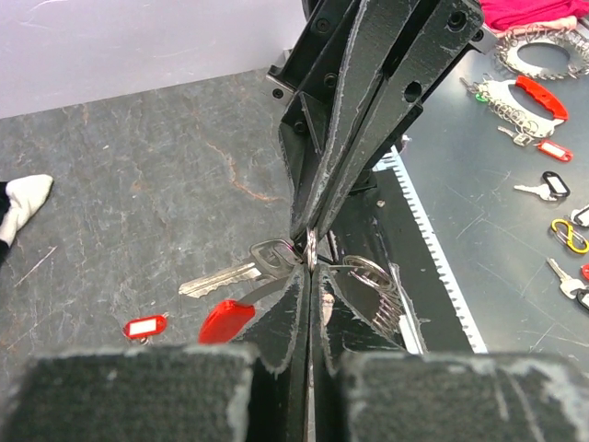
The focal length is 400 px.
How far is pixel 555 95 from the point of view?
2.022 feet

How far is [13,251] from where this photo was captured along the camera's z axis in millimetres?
570

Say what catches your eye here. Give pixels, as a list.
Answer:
- silver blade (229, 277)

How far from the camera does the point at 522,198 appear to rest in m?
0.504

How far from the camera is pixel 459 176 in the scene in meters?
0.543

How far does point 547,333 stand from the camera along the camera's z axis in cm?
39.7

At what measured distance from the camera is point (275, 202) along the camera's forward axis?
22.12 inches

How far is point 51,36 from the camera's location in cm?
72.2

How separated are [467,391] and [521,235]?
0.515 meters

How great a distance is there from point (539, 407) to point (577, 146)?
657mm

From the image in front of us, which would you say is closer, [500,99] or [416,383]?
[416,383]

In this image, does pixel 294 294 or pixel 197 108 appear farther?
pixel 197 108

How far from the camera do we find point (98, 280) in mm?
521

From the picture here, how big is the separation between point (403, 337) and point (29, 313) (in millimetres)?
450

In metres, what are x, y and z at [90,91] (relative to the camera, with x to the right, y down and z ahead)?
(-0.404, -0.257, 0.809)

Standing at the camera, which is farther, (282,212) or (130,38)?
(130,38)

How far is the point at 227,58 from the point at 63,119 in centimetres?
32.5

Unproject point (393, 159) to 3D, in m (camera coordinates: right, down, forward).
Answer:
(0.146, -0.090, 0.578)
